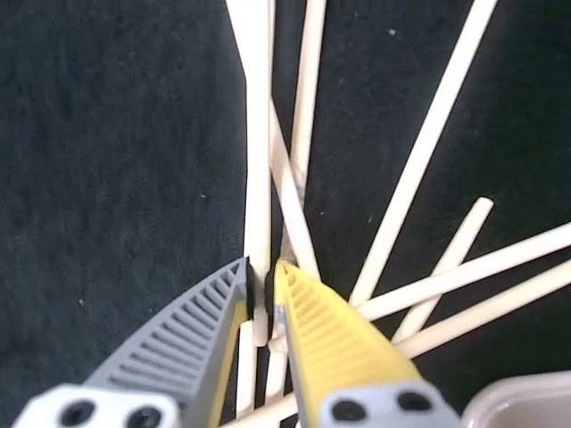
Prompt: How far away from the viewer does the spot at (399, 52) sit?
A. 10 inches
B. 5 inches
C. 22 inches
Response: B

Prompt: distance from the loose chopsticks at (427, 151) to the black table at (107, 177)?
A. 36 inches
B. 17 inches
C. 4 inches
D. 8 inches
Response: C

Prompt: Along the viewing direction, how far away is the loose chopsticks at (427, 151)?
A. 3 inches
B. 5 inches
C. 7 inches
D. 10 inches
Response: B

Prompt: what is distance between the held chopstick at (258, 177) and the spot at (39, 58)
A. 3 inches
B. 2 inches
Response: A

Prompt: distance from the spot at (213, 206) to the spot at (508, 252)?
A. 8 inches
B. 4 inches
C. 11 inches
D. 5 inches
Response: B

Prompt: What's the z-distance of the black table at (107, 177) from the camera?
A. 5 inches
B. 3 inches
Response: A

Prompt: What depth would a depth sensor at the camera report for the held chopstick at (258, 177)?
A. 5 inches
B. 2 inches
Response: A

Prompt: camera to the spot at (257, 251) distance pls
A rough figure will do.
Response: 5 inches.

